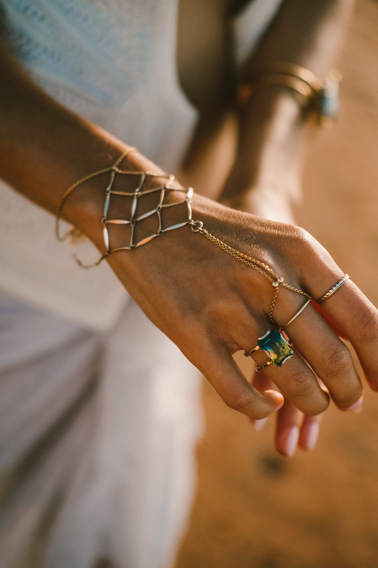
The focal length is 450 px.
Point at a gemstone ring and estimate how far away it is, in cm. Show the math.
Location: (272, 349)
Endpoints: (244, 354), (290, 346)
Apparent span = sqrt((290 - 244)^2 + (354 - 346)^2) = 47 px
Physical span ≈ 2.2 cm
Depth = focal length * physical span / apparent span = 450 * 2.2 / 47 = 21.1 cm
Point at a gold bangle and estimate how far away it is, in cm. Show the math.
Location: (299, 84)
Endpoints: (241, 84), (337, 96)
Apparent span = sqrt((337 - 241)^2 + (96 - 84)^2) = 97 px
Physical span ≈ 7.3 cm
Depth = focal length * physical span / apparent span = 450 * 7.3 / 97 = 33.9 cm
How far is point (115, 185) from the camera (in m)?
0.229
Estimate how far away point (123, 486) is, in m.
0.383
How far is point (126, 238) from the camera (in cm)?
22.5
